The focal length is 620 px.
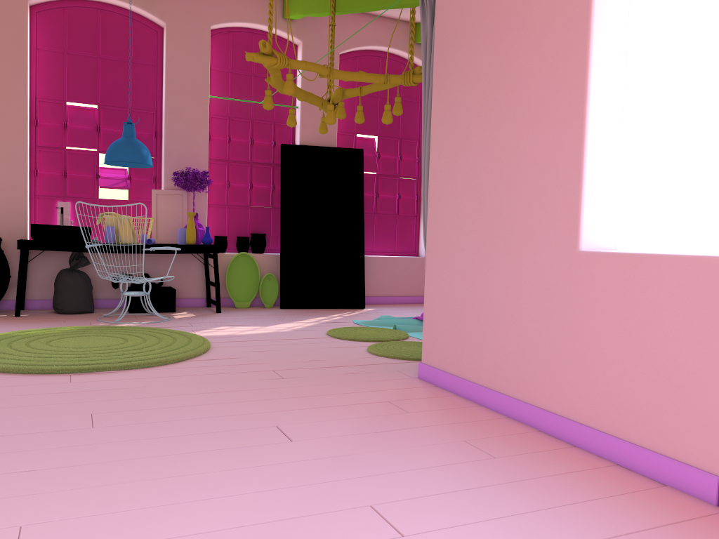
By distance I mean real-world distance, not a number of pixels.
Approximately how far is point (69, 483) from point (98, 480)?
0.33 feet

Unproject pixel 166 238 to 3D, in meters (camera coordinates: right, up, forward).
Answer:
(-2.40, 0.47, 7.75)

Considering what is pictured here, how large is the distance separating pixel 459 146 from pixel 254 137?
16.8 ft

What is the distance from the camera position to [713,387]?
2333mm

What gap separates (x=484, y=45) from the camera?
3.64 m

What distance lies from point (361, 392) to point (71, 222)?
4.88 meters

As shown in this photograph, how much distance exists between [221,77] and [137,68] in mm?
1052

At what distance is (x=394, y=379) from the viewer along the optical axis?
424 cm

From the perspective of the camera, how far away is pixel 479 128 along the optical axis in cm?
368

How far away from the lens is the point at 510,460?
2733 millimetres

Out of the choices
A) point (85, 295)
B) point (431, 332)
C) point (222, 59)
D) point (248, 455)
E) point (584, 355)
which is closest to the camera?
point (248, 455)

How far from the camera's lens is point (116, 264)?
301 inches

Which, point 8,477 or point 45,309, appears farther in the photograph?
point 45,309

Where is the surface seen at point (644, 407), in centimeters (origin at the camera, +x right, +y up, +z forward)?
(120, -55, 261)

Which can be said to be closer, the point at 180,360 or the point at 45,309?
the point at 180,360

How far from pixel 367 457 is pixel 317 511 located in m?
0.57

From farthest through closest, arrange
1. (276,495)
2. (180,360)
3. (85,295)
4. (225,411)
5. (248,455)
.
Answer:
(85,295), (180,360), (225,411), (248,455), (276,495)

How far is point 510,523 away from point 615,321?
1099mm

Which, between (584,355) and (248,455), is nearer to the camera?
(248,455)

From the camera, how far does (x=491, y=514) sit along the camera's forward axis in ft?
7.16

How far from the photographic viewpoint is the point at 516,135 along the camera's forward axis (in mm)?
3379

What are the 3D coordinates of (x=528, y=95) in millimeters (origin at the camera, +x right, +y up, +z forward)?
(893, 960, 3291)

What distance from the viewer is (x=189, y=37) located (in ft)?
25.6
